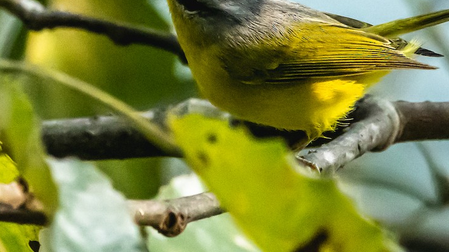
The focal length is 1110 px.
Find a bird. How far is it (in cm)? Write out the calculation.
Pixel: (286, 49)
Edges: (176, 31), (435, 67)
Size in the image = sqrt((435 - 176)^2 + (67 - 31)^2) = 261 px
Real size ≈ 7.9 cm
Distance from the camera = focal length * real size / size in the image = 1110 * 7.9 / 261 = 33.6 cm
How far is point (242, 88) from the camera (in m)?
0.327
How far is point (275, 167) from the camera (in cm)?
19.1
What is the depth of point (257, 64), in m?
0.332
